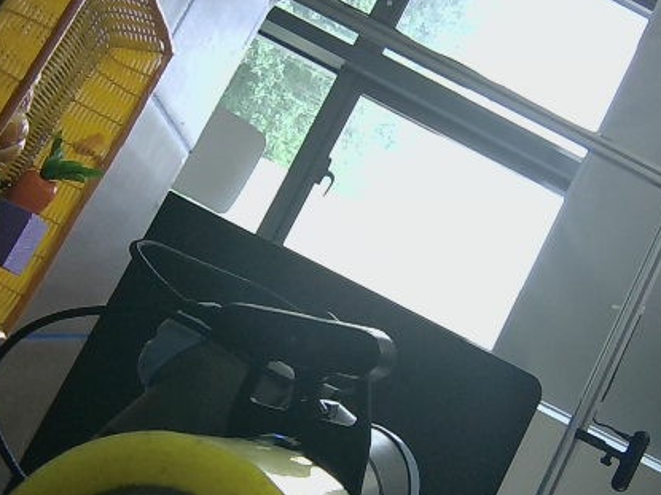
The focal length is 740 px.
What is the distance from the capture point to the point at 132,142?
1.131 meters

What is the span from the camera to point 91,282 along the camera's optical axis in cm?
128.1

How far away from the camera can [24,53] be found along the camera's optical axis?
630 millimetres

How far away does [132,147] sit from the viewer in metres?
1.142

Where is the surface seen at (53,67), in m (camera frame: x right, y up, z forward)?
(-0.281, 0.183, 0.773)

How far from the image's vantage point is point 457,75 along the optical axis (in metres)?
1.504

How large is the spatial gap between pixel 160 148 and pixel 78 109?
40.5 centimetres

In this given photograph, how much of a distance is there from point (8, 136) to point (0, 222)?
0.120 m

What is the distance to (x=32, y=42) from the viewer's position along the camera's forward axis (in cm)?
63.2

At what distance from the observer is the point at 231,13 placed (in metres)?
1.293

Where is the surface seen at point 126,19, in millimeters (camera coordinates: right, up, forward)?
(-223, 249, 831)

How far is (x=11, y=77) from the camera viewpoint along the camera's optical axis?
0.626m

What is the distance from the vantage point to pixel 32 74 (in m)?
0.619

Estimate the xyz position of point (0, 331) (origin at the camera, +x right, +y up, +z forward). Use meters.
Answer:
(-0.364, -0.094, 0.835)
